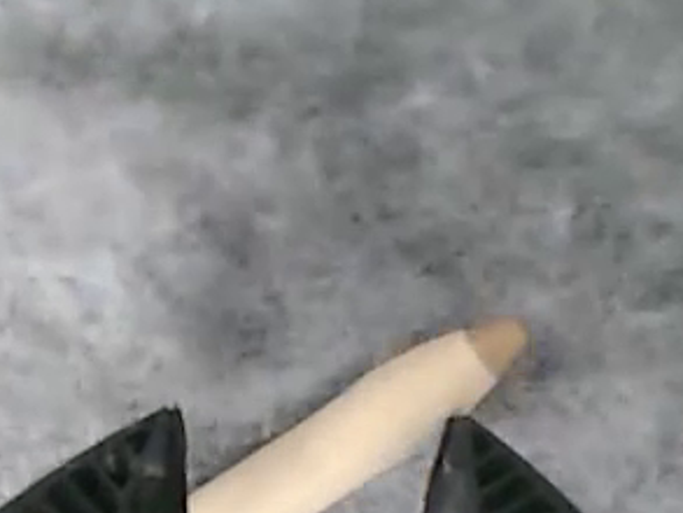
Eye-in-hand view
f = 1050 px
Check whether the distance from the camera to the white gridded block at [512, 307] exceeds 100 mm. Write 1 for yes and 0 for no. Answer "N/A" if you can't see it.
N/A
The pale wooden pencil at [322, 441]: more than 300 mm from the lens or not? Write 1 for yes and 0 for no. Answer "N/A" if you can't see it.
0
